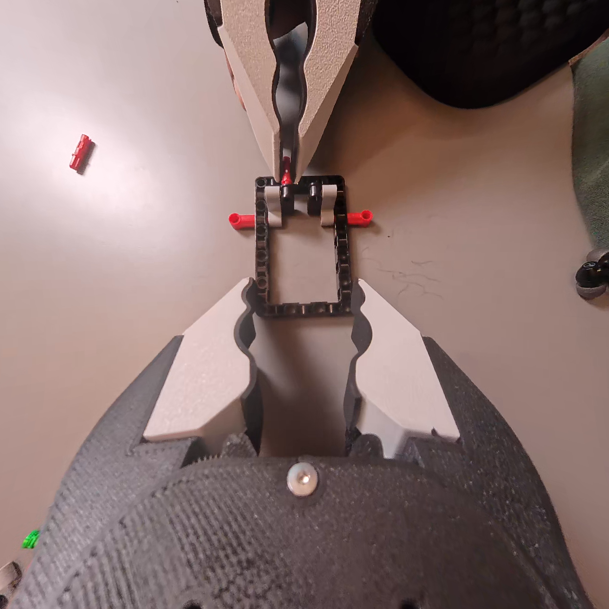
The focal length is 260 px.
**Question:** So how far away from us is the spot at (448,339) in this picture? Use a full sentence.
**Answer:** The spot at (448,339) sits 153 mm from the camera.

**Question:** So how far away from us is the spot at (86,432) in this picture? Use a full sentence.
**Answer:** The spot at (86,432) sits 137 mm from the camera.

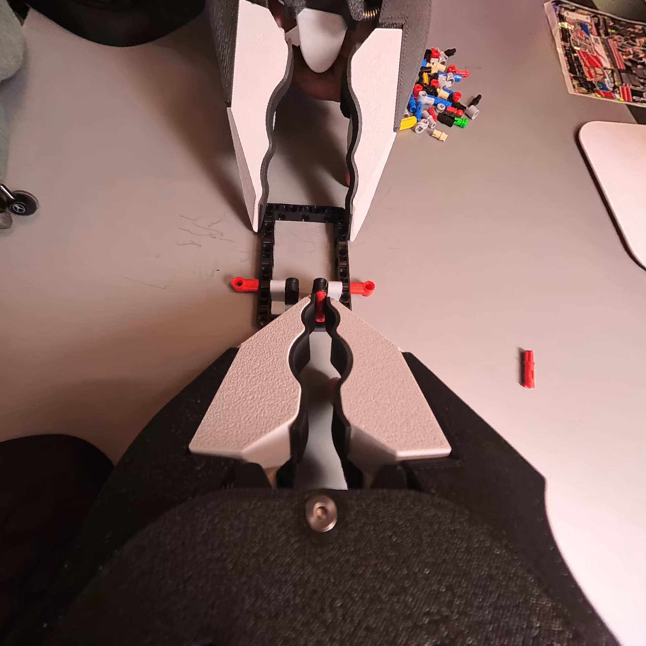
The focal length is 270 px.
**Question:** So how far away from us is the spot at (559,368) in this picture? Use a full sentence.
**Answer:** The spot at (559,368) sits 175 mm from the camera.

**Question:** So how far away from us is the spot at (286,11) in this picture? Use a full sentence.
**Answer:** The spot at (286,11) sits 128 mm from the camera.

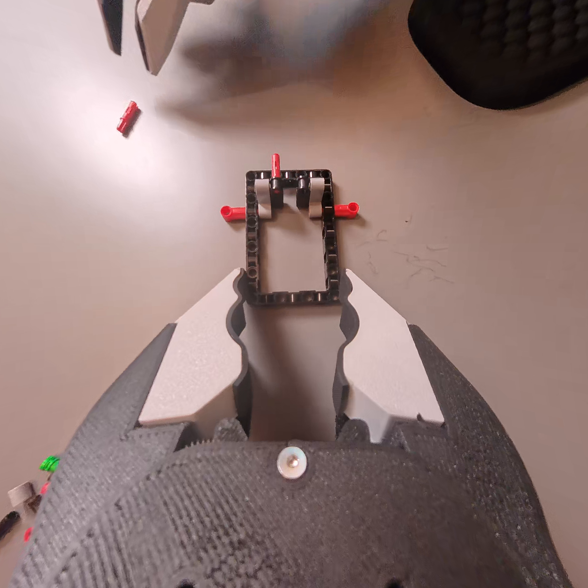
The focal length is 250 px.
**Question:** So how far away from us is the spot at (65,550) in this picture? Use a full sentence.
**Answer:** The spot at (65,550) sits 42 mm from the camera.

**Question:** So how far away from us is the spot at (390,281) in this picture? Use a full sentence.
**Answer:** The spot at (390,281) sits 157 mm from the camera.

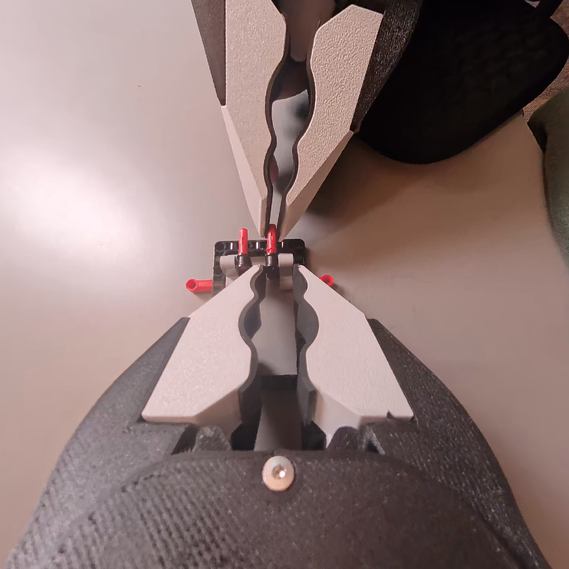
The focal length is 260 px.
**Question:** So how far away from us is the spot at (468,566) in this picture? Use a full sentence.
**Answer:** The spot at (468,566) sits 39 mm from the camera.

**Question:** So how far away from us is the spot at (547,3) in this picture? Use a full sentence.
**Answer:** The spot at (547,3) sits 225 mm from the camera.

